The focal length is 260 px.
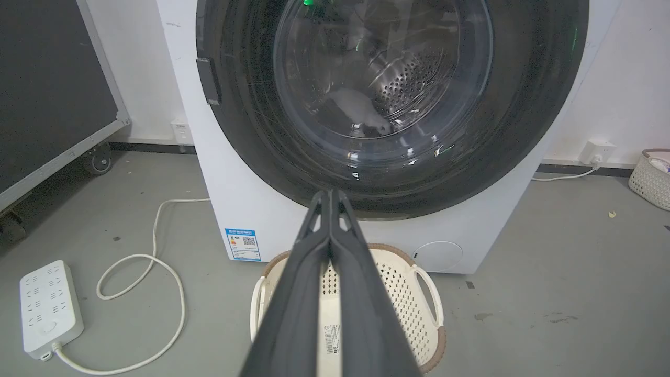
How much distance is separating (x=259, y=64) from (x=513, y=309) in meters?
0.744

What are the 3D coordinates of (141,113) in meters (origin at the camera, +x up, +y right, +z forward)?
(0.286, -0.793, 1.030)

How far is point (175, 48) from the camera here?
14.11 inches

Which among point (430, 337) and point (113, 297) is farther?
point (113, 297)

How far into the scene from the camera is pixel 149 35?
858mm

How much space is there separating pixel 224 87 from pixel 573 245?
3.346ft

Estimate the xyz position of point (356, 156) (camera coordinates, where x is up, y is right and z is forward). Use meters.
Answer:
(0.048, 0.042, 0.471)

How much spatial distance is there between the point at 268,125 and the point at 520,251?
2.555ft

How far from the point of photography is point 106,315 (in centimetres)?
54.8

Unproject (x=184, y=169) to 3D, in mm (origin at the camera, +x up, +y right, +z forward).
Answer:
(50, -605, 1027)

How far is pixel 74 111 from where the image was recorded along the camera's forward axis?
80.4 cm

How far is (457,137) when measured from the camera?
15.69 inches

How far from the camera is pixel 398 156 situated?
454mm

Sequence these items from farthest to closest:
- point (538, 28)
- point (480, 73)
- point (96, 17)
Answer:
point (96, 17), point (480, 73), point (538, 28)

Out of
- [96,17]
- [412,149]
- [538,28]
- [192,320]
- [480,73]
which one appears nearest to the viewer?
[538,28]

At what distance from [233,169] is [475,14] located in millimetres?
453

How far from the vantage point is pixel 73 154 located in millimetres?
811

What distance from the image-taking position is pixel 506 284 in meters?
0.641

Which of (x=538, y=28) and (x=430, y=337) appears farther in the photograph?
(x=430, y=337)

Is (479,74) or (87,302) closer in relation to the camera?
(479,74)

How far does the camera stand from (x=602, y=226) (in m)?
0.809

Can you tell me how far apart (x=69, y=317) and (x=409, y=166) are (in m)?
0.765

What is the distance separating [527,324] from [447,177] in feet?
1.444
